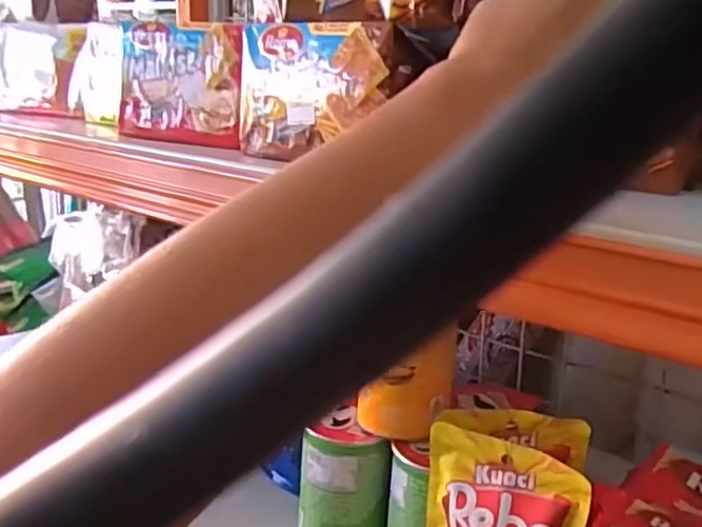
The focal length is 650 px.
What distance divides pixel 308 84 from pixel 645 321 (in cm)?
23.1

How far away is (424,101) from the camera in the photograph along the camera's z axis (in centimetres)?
22.8

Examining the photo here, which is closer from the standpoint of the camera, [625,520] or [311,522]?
[625,520]

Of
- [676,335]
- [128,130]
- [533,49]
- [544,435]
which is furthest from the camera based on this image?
[128,130]

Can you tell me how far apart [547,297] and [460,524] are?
217 millimetres

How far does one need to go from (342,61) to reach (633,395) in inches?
18.91

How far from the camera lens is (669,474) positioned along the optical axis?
0.421m

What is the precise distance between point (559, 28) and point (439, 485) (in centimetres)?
27.5

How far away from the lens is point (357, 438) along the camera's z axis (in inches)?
18.38

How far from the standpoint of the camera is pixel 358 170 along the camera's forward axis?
0.231 meters

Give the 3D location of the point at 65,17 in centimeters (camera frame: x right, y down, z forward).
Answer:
(-28.5, -25.2, 70.3)

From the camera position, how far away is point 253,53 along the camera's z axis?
38.6cm

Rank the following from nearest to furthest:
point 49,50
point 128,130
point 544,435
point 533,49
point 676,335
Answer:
point 676,335
point 533,49
point 544,435
point 128,130
point 49,50

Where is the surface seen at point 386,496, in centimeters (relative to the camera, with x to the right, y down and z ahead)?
(2.7, 16.3, 46.3)

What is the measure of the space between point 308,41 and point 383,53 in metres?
0.050

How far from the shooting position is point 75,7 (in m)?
0.710

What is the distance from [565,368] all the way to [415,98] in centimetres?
51.7

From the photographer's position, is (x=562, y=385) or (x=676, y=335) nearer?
(x=676, y=335)

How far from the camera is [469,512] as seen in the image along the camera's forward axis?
37.7 cm

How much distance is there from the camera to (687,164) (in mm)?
309

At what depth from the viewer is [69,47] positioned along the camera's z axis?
61.6 cm

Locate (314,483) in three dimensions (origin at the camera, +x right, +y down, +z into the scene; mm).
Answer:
(-23, 152, 469)

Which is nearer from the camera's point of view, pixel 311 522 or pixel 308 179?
pixel 308 179
